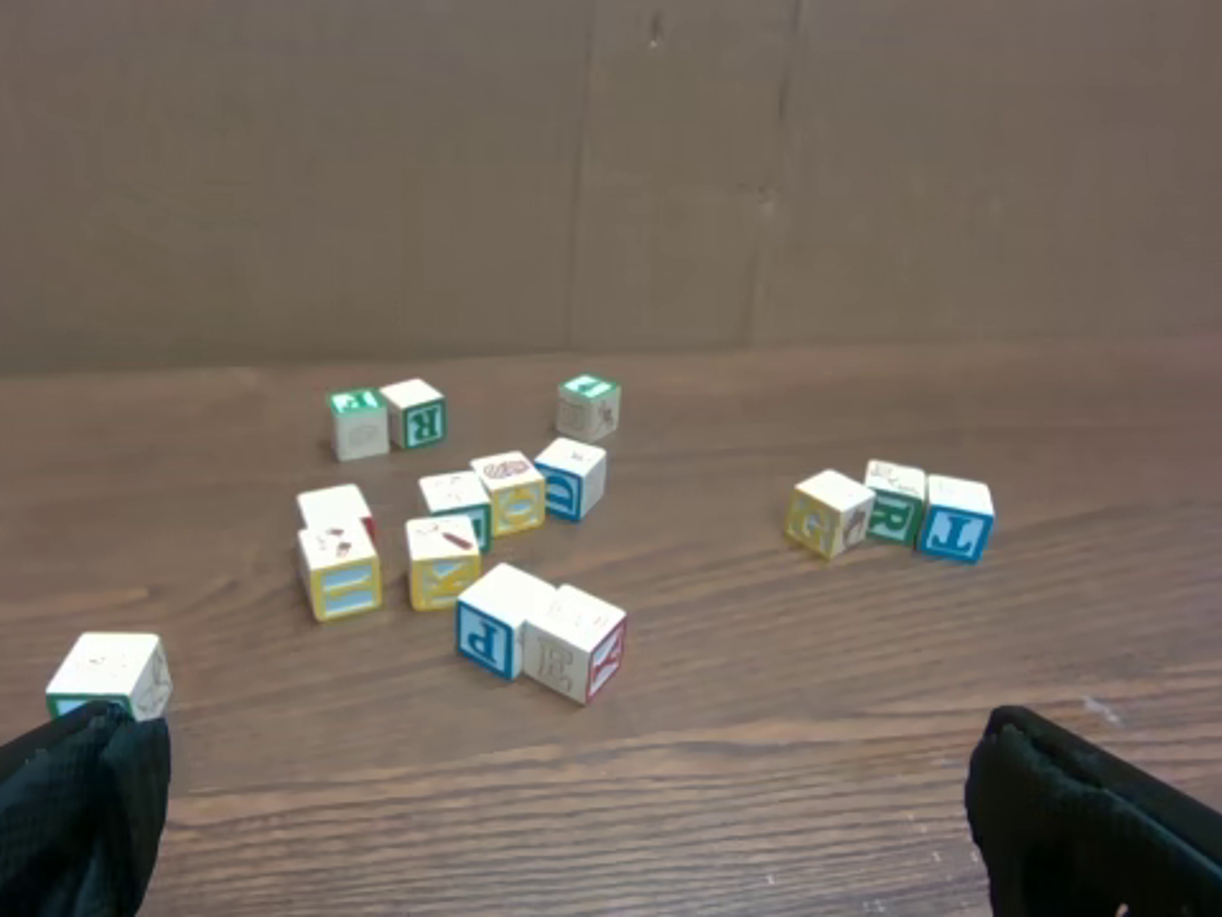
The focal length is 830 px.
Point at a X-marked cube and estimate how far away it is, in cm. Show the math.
Position in the image: (510, 597)
Endpoints: (477, 660), (518, 572)
Span in the image = sqrt((518 - 477)^2 + (660 - 572)^2) = 97 px
Real span: about 4.0 cm
Distance from the camera = focal length * real span / span in the image = 830 * 4.0 / 97 = 34.2 cm
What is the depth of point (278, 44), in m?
0.52
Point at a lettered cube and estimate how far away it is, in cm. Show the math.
Position in the image: (955, 531)
Endpoints: (953, 558), (963, 480)
Span in the image = sqrt((963 - 953)^2 + (558 - 480)^2) = 79 px
Real span: about 4.1 cm
Distance from the camera = focal length * real span / span in the image = 830 * 4.1 / 79 = 43.1 cm
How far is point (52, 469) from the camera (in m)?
0.47
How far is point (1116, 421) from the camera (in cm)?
57.0
